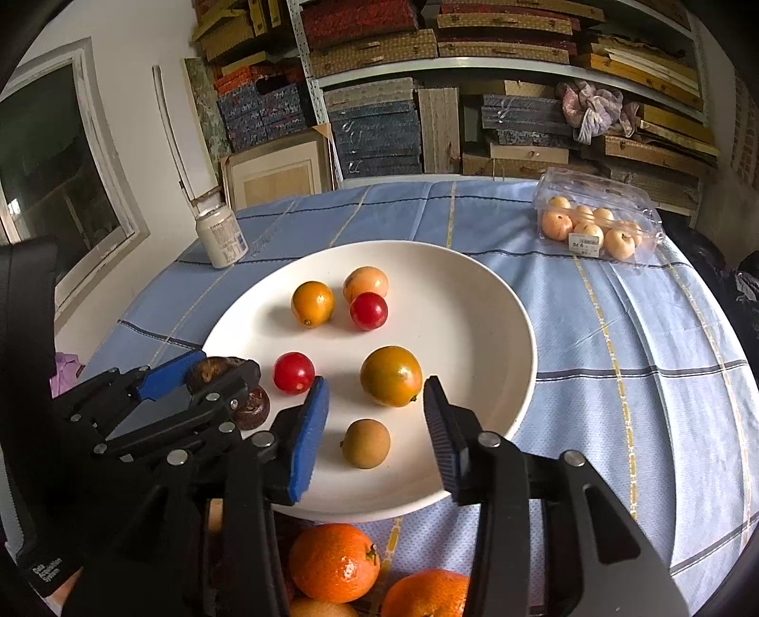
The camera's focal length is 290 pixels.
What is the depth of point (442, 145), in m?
1.066
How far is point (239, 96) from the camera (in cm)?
109.0
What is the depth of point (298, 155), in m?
1.127
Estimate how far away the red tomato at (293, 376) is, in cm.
19.6
